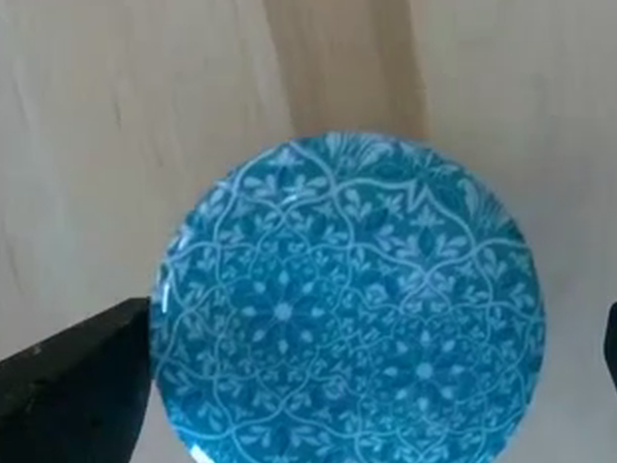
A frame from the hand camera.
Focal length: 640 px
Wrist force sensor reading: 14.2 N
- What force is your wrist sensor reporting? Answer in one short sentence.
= My wrist force sensor reads 14.2 N.
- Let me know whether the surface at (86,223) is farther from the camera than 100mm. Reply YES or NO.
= YES
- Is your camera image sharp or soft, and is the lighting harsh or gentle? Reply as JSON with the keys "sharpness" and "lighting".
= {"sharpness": "soft", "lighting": "gentle"}
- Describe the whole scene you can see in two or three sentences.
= A round, glossy blue object with a pale floral and swirling pattern sits on a light wooden surface. Dark gripper fingers show at the left and right edges of the view. Nothing else is on the visible part of the surface.
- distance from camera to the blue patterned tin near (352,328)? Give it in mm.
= 96
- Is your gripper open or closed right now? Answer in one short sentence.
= My gripper is open.
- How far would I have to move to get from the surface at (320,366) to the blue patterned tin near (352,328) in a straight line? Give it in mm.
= 7
